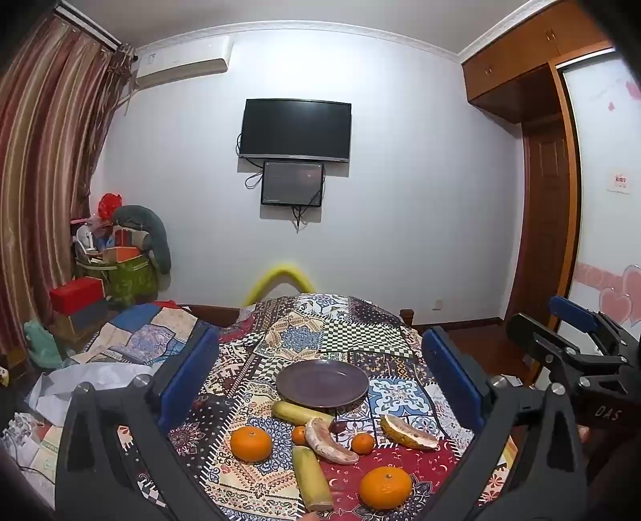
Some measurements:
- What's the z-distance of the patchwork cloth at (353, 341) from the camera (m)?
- That's 0.706 m.
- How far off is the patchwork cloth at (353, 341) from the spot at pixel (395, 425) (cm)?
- That's roughly 37.8 cm.
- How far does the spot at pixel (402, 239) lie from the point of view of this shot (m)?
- Maybe 1.739 m.
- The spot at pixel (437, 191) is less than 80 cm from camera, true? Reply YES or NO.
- NO
